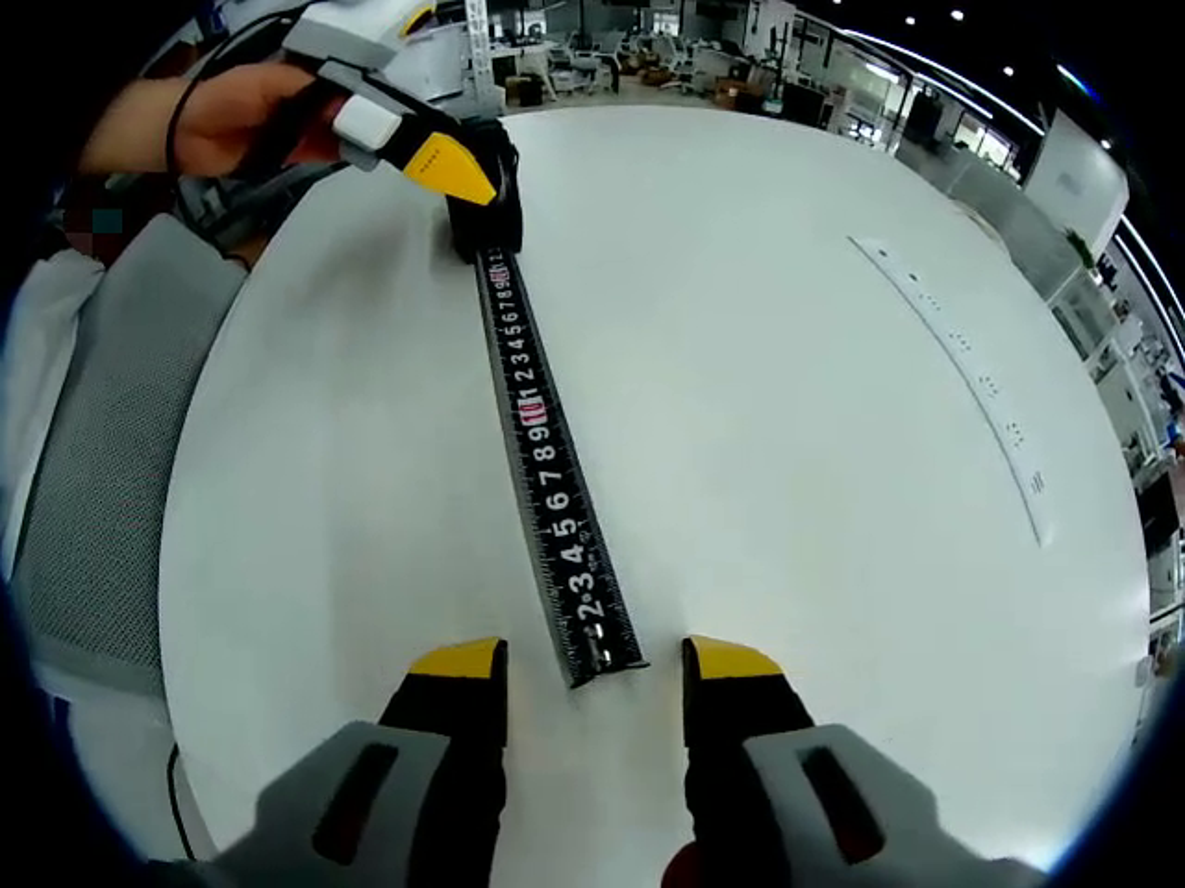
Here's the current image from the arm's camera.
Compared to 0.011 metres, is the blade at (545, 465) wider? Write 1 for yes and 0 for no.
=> 1
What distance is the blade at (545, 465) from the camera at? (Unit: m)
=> 0.142 metres
